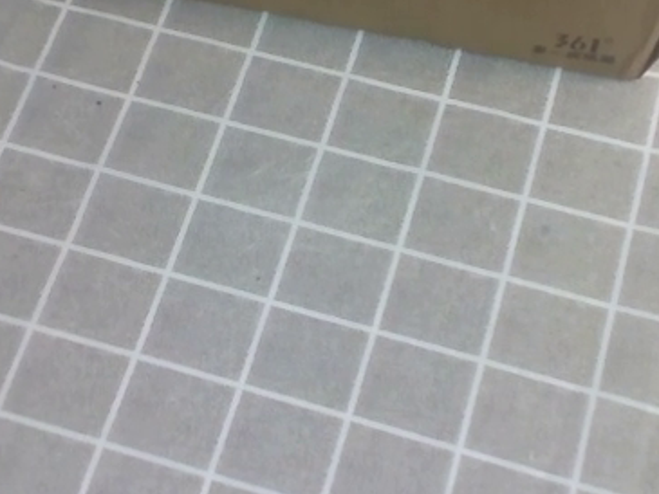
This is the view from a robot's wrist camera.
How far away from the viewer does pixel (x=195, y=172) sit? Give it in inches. Close to 19.9 inches.
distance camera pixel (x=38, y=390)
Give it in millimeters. Depth: 473 millimeters.
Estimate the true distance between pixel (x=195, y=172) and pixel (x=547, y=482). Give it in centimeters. Straight line: 20.8 centimeters.
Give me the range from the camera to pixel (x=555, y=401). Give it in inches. Depth: 18.1 inches.
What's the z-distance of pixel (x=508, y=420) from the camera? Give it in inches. I'd estimate 18.1 inches.
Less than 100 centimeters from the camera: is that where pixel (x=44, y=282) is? yes
